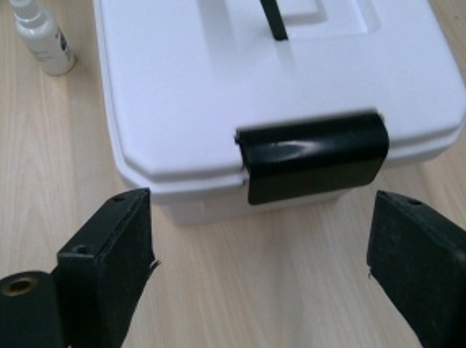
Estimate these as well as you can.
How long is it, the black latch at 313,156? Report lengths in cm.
6.5 cm

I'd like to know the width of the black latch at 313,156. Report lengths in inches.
1.4 in

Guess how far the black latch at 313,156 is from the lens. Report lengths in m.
0.154 m

